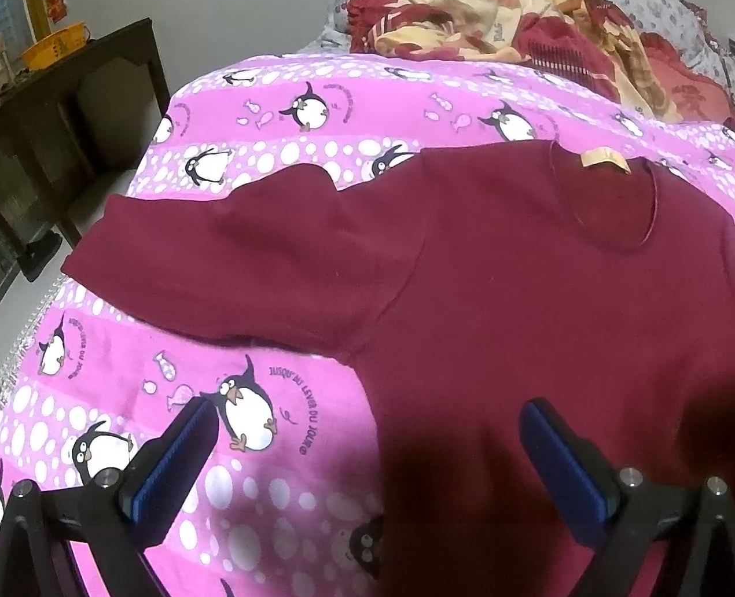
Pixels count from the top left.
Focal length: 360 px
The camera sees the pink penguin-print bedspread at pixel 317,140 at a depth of 30.0 centimeters.
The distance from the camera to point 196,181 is 29.9 centimeters.
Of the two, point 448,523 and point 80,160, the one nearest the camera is point 448,523.
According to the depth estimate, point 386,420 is 16.8 centimeters from the camera.
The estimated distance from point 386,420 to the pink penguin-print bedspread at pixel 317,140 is 24.9 centimeters.
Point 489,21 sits 51.8 centimeters from the camera.
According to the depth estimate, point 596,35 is 50.6 centimeters from the camera.
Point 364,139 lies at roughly 29.2 centimeters from the camera.
